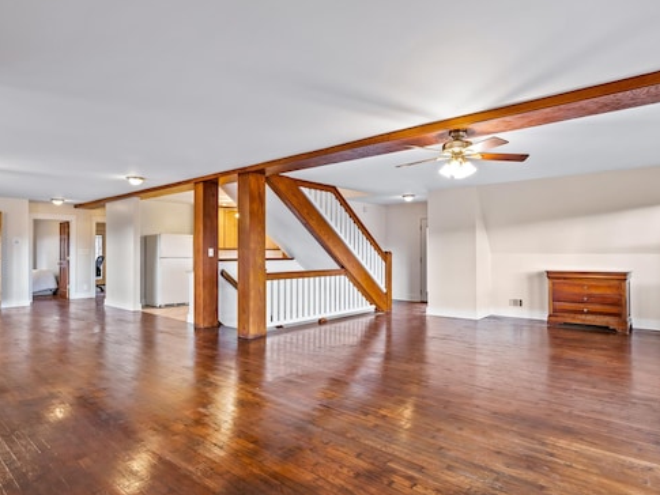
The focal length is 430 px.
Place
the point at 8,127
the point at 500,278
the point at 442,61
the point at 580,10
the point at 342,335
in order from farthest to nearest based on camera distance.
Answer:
1. the point at 500,278
2. the point at 342,335
3. the point at 8,127
4. the point at 442,61
5. the point at 580,10

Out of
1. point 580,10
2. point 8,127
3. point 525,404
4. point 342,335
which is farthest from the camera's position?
point 342,335

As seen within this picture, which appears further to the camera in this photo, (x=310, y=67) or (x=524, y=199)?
(x=524, y=199)

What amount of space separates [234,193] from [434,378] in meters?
5.04

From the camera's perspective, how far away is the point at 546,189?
6.53 meters

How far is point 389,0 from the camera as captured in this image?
194 cm

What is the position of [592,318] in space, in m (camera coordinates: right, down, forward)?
(3.89, 1.05, 6.15)

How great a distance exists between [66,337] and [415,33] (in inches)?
237

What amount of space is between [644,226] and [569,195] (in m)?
1.07

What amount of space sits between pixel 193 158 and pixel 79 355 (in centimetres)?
264

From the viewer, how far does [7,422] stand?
309 centimetres

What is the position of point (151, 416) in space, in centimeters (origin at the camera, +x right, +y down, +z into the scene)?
(-129, 123, 315)

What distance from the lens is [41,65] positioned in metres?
2.68

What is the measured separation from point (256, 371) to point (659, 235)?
18.9 ft

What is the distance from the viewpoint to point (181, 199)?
9779 mm

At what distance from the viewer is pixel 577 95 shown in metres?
2.95

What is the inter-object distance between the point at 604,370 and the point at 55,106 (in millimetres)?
5482

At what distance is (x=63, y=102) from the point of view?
11.0 ft

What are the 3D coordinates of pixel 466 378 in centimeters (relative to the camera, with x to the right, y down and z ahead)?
(128, 123, 396)

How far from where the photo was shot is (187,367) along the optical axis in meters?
4.42

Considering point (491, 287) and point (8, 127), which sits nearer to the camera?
point (8, 127)

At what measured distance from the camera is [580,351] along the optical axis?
492 centimetres

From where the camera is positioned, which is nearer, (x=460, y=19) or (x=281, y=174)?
(x=460, y=19)
